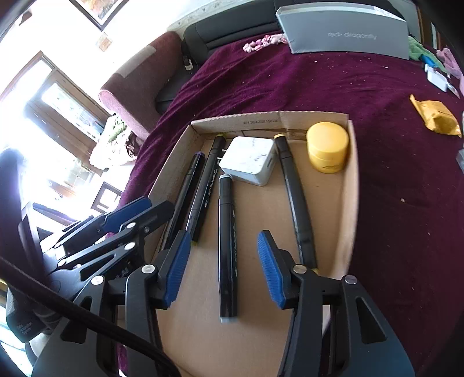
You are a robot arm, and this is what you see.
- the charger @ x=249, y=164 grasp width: 5 cm.
